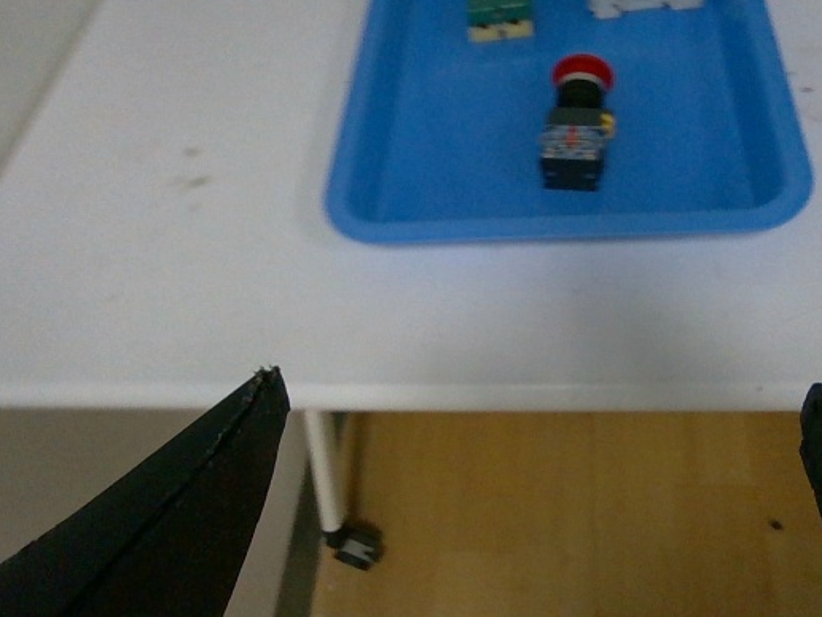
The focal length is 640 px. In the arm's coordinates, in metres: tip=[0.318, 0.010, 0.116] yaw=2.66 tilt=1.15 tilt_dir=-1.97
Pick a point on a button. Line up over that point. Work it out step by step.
Button: pixel (575, 131)
Going straight down, the gripper lands at: (565, 577)
Gap right in the picture: about 0.022 m
Gap up in the picture: about 0.220 m
Picture right, in the arm's axes = (cos(yaw), sin(yaw)) = (cos(2.66), sin(2.66)) = (-0.886, 0.463)
Picture up, in the arm's axes = (-sin(yaw), cos(yaw)) = (-0.463, -0.886)
Move = gap right * picture right + gap up * picture up = 0.022 * (-0.886, 0.463) + 0.220 * (-0.463, -0.886) = (-0.121, -0.185) m
New position = tip + move = (0.318, 0.010) + (-0.121, -0.185) = (0.197, -0.175) m
Distance to move = sqrt((-0.121)^2 + (-0.185)^2) = 0.221 m
Lined up before the move (within 0.02 m)? 0.221 >= 0.02, so no
